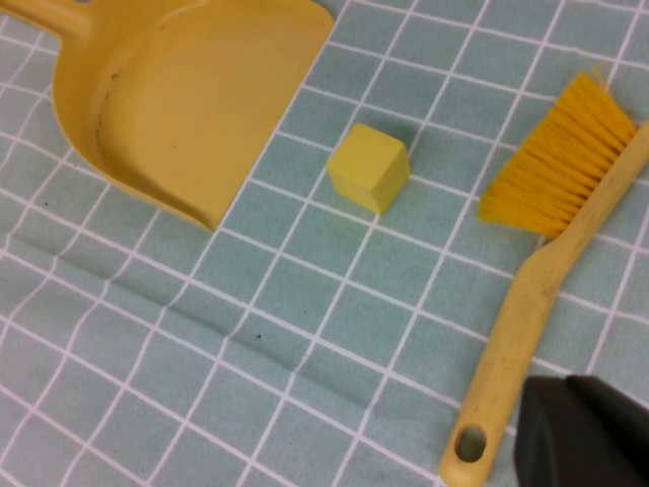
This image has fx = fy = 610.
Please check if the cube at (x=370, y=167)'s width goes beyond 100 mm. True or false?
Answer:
False.
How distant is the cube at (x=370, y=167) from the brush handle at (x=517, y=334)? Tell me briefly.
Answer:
Around 121 mm.
